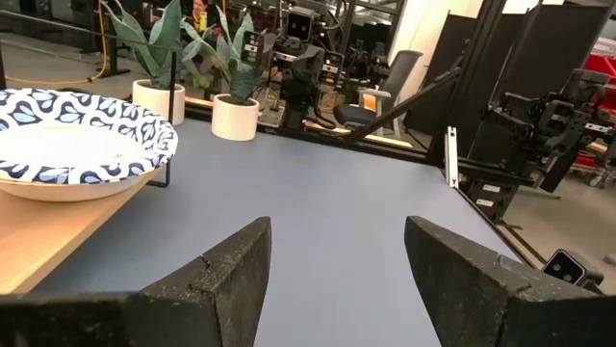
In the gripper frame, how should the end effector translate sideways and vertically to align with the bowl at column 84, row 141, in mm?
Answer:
266 left and 25 down
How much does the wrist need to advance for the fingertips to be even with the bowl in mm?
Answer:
242
